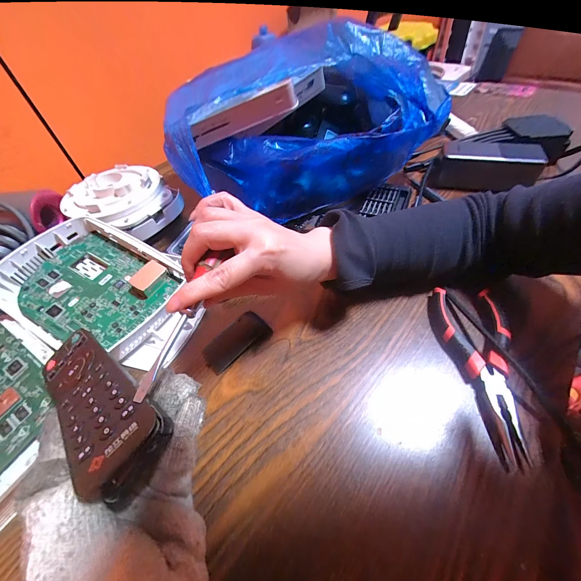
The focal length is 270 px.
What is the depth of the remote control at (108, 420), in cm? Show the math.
Edges: (44, 367), (149, 481)
Physical size parallel to the image plane ≈ 10.4 cm
Apparent size = √((149 - 44)² + (481 - 367)²) = 155 px
Depth = focal length × physical size / apparent size = 270 × 10.4 / 155 = 18.1 cm
